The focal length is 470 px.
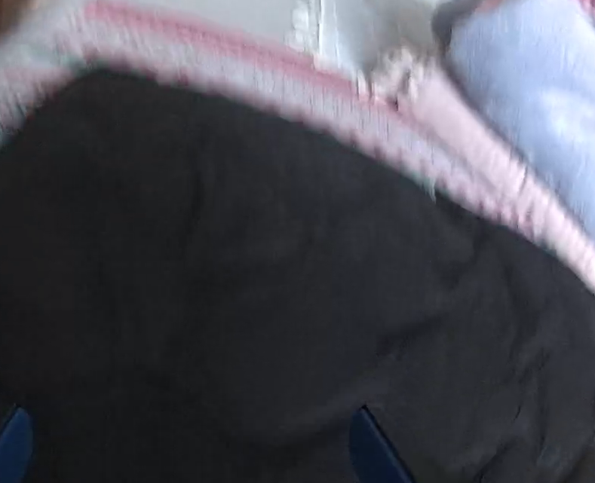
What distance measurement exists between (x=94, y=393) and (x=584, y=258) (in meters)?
0.512

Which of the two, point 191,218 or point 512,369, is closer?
point 191,218

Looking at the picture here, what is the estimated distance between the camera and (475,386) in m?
0.242

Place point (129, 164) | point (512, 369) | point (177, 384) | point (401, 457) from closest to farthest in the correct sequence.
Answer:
point (401, 457) < point (177, 384) < point (129, 164) < point (512, 369)

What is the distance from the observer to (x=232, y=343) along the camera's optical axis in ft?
0.619

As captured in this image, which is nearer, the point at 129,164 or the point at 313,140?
the point at 129,164

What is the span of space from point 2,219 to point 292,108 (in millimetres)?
288

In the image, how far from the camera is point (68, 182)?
195 millimetres

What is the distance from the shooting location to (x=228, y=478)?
15.4 cm

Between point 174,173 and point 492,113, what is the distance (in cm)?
37.0

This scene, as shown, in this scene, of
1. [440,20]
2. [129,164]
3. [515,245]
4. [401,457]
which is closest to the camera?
[401,457]

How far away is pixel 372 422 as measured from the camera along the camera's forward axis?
0.108m

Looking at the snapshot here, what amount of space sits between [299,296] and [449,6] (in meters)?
0.519

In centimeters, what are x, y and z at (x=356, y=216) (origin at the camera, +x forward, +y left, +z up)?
(27.0, -3.5, 1.5)

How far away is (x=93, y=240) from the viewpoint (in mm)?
186

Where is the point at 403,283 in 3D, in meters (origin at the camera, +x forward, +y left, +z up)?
(0.256, -0.060, -0.022)

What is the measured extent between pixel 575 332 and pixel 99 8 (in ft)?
1.702

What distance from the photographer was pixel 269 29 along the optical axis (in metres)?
0.513

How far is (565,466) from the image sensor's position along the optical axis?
0.820 feet

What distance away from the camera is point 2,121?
24.5 cm

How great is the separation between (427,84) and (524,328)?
0.964ft

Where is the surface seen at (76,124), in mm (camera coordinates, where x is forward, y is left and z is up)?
(216, 111, 64)

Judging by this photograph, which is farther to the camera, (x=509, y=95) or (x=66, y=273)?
(x=509, y=95)
